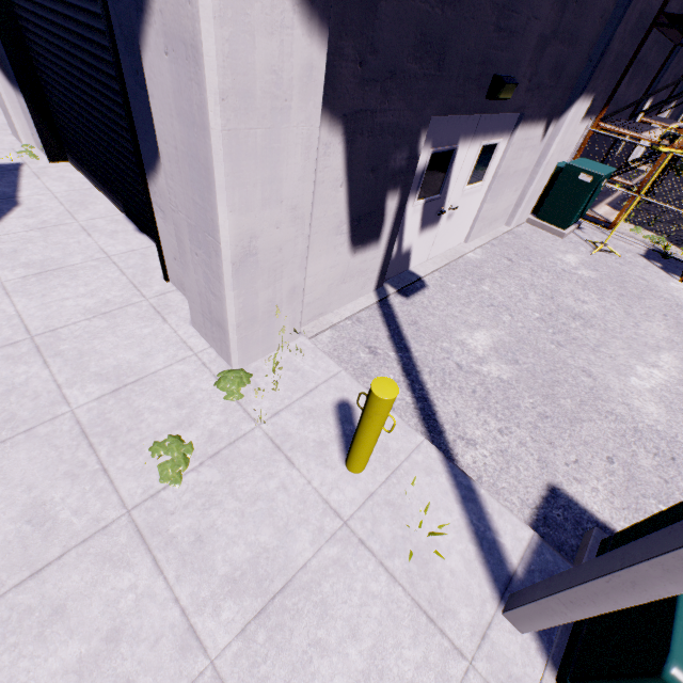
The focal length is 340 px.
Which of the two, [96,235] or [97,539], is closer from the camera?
[97,539]

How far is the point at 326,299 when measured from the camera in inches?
189

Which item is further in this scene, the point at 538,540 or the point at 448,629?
the point at 538,540

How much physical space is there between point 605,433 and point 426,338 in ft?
8.29

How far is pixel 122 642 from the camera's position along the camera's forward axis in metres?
2.21

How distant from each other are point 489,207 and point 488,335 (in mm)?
3468

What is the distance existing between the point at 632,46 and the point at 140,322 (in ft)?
39.1

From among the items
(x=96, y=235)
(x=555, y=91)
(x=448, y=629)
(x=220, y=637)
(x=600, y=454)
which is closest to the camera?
(x=220, y=637)

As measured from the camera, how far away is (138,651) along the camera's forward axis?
219 centimetres

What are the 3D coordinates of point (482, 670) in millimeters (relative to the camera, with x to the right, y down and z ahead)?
(988, 2301, 2387)

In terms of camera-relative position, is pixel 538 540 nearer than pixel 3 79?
Yes

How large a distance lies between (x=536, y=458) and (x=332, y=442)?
237cm

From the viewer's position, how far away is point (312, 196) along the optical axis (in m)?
3.22

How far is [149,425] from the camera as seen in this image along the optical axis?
10.8 ft

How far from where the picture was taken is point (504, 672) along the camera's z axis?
7.86ft

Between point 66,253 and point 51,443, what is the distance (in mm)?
3284

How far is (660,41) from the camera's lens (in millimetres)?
9281

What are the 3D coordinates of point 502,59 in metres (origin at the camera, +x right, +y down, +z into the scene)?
(2.12, -3.72, 4.50)

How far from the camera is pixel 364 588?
262 cm

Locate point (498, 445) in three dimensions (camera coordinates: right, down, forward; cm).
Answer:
(182, 120, 394)

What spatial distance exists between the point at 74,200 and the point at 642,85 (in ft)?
52.8

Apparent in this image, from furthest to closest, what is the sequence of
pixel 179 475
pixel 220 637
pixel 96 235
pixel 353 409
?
pixel 96 235 → pixel 353 409 → pixel 179 475 → pixel 220 637

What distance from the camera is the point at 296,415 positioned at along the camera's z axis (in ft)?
11.9
